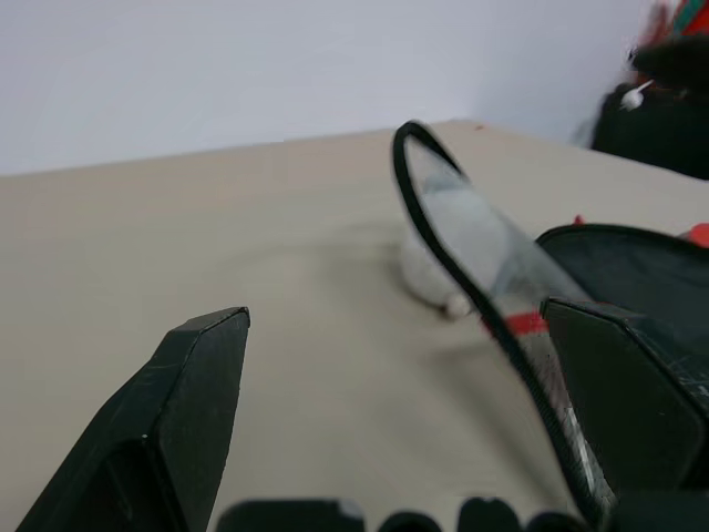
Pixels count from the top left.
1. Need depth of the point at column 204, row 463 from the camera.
72 millimetres
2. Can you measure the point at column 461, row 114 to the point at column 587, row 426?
886 millimetres
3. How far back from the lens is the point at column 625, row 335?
72 millimetres
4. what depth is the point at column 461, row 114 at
883 millimetres
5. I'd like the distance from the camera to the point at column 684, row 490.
61 millimetres
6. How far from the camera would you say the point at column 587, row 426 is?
85 millimetres
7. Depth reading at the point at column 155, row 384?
65 millimetres
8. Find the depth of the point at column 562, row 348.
95 millimetres
